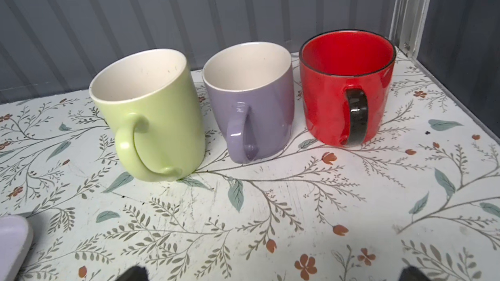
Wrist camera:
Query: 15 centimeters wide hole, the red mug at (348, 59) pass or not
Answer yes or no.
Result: Yes.
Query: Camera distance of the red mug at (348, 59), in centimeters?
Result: 30.1
